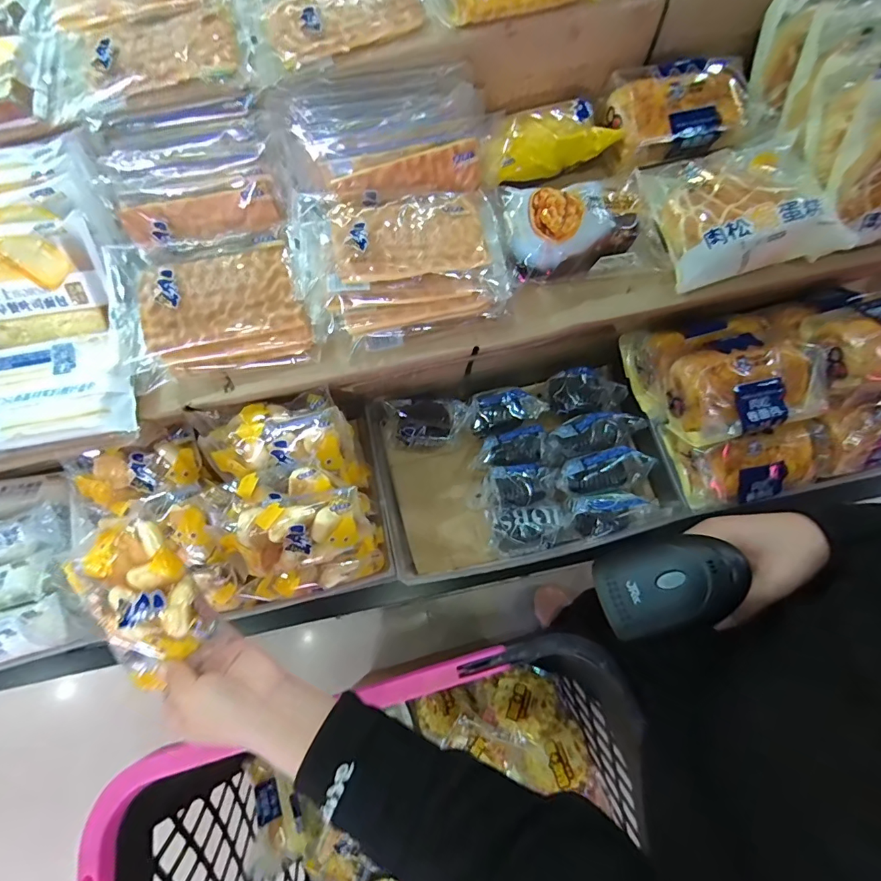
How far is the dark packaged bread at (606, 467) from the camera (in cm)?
48.0
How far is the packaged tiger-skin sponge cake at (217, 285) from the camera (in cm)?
39.0
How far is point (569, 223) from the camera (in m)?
0.36
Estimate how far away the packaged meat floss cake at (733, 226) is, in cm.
39.8
